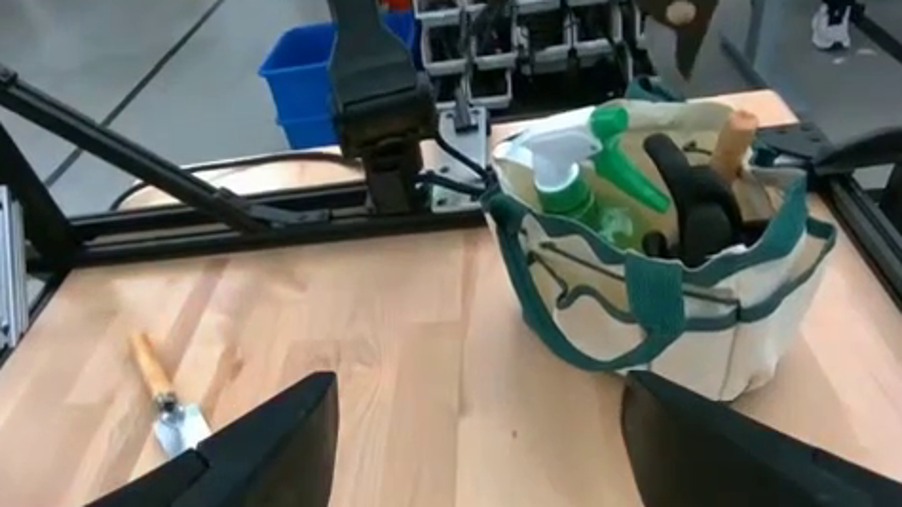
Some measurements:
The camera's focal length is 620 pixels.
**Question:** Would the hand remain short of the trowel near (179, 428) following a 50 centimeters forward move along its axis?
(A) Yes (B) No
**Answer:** B

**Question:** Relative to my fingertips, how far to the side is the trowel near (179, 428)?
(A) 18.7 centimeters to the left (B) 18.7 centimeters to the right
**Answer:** A

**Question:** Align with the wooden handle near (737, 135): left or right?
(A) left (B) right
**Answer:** B

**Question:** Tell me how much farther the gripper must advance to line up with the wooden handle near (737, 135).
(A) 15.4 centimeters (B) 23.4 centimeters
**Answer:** B

